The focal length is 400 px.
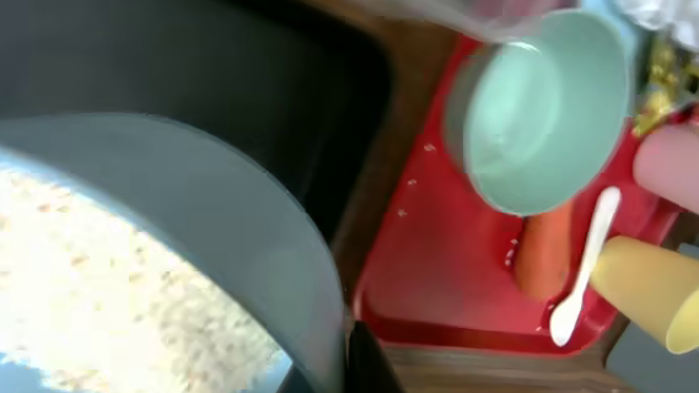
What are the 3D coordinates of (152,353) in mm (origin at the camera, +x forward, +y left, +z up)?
(120, 60, -48)

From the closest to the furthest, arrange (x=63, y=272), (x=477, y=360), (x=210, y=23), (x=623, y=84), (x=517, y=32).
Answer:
(x=63, y=272), (x=517, y=32), (x=210, y=23), (x=623, y=84), (x=477, y=360)

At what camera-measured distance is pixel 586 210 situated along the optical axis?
34.1cm

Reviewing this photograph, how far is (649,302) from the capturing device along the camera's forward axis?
0.31 metres

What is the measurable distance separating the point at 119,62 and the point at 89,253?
0.390 feet

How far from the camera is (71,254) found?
0.356 feet

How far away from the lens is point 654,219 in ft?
1.24

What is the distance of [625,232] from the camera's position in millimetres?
374

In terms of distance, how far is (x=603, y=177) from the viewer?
0.34m

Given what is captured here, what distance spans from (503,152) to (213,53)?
0.20 m

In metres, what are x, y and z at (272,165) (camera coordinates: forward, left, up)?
(0.233, 0.045, 0.018)

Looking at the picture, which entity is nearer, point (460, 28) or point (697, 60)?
point (460, 28)

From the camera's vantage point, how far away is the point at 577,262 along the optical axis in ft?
1.18

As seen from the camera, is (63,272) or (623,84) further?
(623,84)

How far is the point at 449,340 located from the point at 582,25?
249 millimetres

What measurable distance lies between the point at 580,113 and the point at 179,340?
0.27 metres

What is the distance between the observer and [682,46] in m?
0.27

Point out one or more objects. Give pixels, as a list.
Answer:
- smooth pale blue-green bowl (235, 210)
